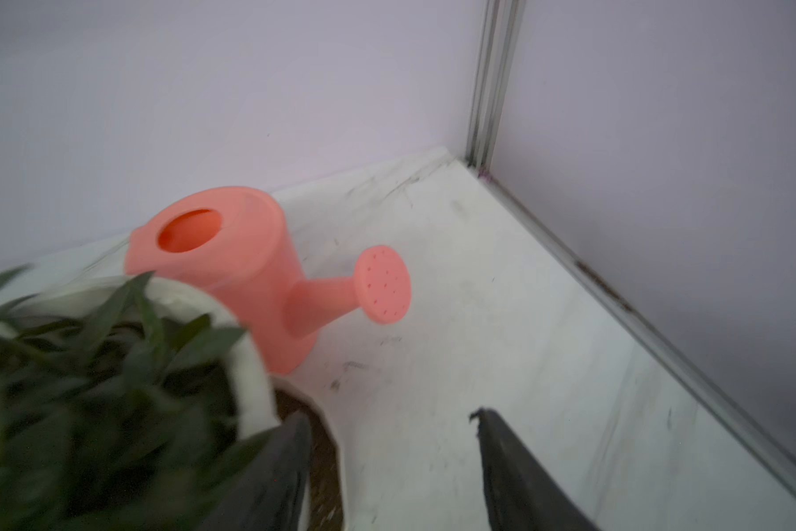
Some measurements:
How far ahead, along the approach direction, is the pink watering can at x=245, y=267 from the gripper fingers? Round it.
9 cm
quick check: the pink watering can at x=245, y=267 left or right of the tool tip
left
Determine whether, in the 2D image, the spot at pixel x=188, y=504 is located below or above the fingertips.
below
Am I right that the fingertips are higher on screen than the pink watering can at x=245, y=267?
no
